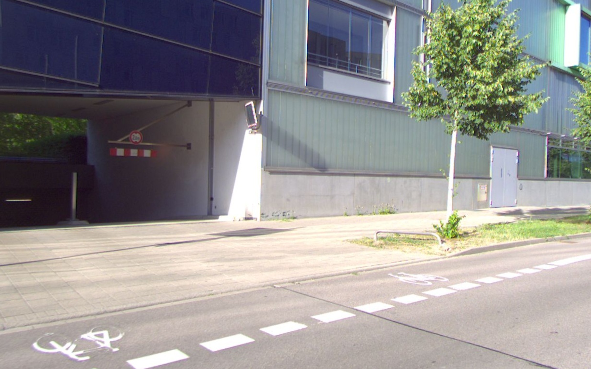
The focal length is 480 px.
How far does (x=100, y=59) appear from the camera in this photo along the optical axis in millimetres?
10517

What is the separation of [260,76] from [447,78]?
16.3 feet

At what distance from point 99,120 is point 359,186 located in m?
14.7

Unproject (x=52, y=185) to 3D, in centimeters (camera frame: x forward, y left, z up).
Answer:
(2338, 1189, -3)

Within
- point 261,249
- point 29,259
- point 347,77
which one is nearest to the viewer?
point 29,259

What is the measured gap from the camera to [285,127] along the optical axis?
46.1ft

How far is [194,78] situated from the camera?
11949mm

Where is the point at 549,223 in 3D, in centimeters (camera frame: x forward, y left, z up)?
(1576, -832, -123)

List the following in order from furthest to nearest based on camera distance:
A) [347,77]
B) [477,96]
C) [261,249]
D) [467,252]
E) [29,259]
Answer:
1. [347,77]
2. [477,96]
3. [467,252]
4. [261,249]
5. [29,259]

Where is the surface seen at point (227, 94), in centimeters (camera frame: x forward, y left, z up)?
(1255, 180, 229)

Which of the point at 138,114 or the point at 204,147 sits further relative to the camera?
the point at 138,114

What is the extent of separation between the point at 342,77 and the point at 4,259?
1100cm

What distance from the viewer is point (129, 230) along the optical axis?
10.4 metres

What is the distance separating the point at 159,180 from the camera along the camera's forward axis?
1813 centimetres

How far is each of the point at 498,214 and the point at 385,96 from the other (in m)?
6.28

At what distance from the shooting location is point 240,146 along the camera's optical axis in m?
13.7

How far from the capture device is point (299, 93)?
47.0 feet

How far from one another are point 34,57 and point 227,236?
528 cm

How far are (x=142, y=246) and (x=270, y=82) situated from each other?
639 cm

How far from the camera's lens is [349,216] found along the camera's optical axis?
15330 mm

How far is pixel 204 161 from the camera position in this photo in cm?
1537

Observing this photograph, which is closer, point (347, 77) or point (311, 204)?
point (311, 204)

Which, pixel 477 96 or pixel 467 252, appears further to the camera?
pixel 477 96
